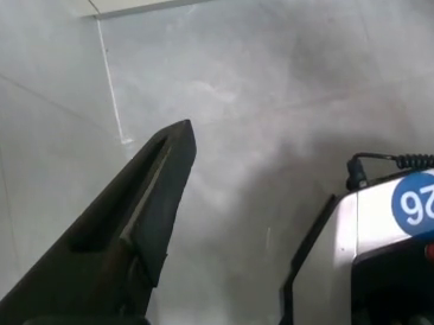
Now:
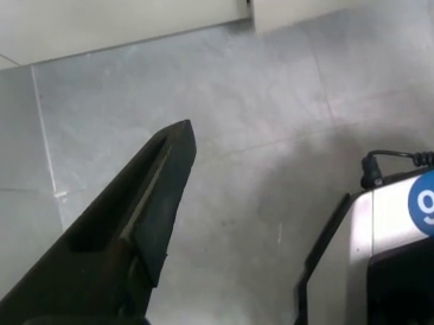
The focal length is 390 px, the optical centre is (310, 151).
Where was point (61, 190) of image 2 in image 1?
[127, 137]
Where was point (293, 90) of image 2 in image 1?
[343, 50]
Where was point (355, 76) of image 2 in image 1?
[399, 38]
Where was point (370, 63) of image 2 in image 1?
[413, 27]
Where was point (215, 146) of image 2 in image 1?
[272, 100]
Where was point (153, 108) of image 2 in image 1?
[213, 64]
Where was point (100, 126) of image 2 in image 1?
[163, 79]
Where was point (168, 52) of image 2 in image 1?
[227, 12]
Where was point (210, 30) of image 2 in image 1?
out of view
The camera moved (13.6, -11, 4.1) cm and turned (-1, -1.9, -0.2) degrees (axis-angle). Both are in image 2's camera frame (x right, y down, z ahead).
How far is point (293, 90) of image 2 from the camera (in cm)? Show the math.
Match in image 1: (343, 50)
Lens distortion: small
Without the rotation = (343, 50) rotated by (1, 1.9, 0.2) degrees = (357, 42)
Parallax in x = 357 - 293 = 64 px
Pixels from centre = 357 - 310 = 47 px
Depth = (focal length * move right - pixels from centre * move ahead) / parallax = (390 * 13.6 - 47 * 4.1) / 64 = (5304 - 192.7) / 64 = 5111.3 / 64 = 79.9 cm
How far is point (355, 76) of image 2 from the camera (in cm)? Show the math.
Match in image 1: (399, 38)
Lens distortion: small
Without the rotation = (399, 38) rotated by (1, 1.9, 0.2) degrees = (414, 30)
Parallax in x = 414 - 355 = 59 px
Pixels from centre = 414 - 310 = 104 px
Depth = (focal length * move right - pixels from centre * move ahead) / parallax = (390 * 13.6 - 104 * 4.1) / 59 = (5304 - 426.4) / 59 = 4877.6 / 59 = 82.7 cm
